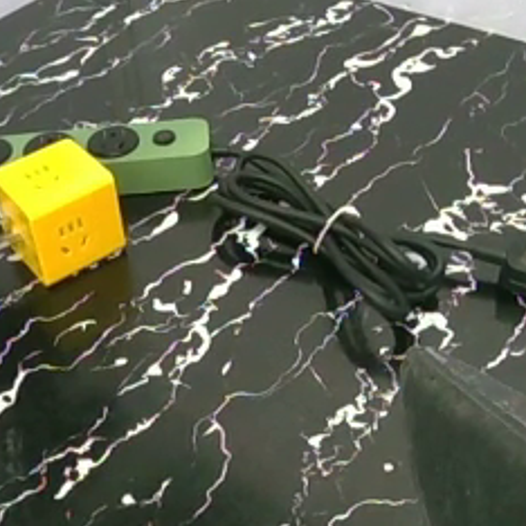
Prompt: Were the yellow cube adapter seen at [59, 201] and the green power strip swapped, would the camera then see the yellow cube adapter to the right or left of the green power strip?
Response: right

Prompt: Suppose a caption reads 'the green power strip appears on the right side of the yellow cube adapter'. Is the caption correct?
Response: yes

